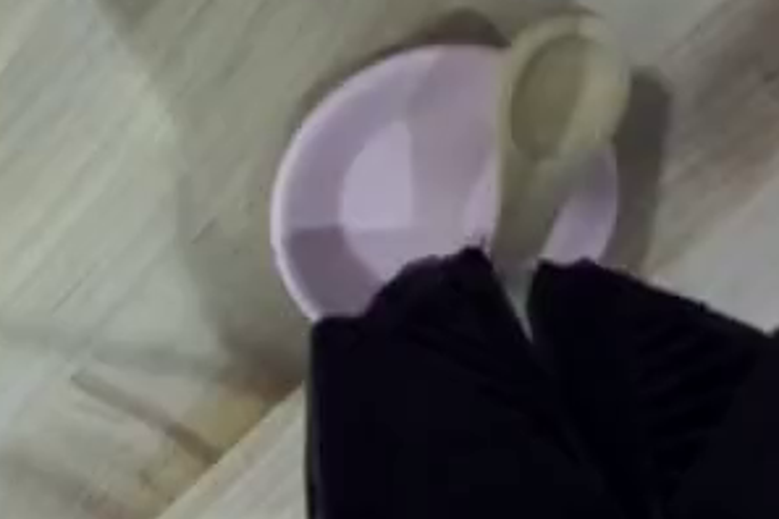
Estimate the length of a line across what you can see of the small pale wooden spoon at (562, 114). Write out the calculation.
Actual size ≈ 4.2 cm
Edge pixels: (551, 226), (572, 14)
Size in the image = √((572 - 551)² + (226 - 14)²) = 213 px
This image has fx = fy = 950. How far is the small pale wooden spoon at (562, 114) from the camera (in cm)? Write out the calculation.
Depth = focal length · actual size / size in the image = 950 · 4.2 / 213 = 18.7 cm
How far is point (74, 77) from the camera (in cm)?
20.7
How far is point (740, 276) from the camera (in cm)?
24.2
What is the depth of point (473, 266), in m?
0.181
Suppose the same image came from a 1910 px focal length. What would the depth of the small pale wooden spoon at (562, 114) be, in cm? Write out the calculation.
Depth = focal length · actual size / size in the image = 1910 · 4.2 / 213 = 37.7 cm
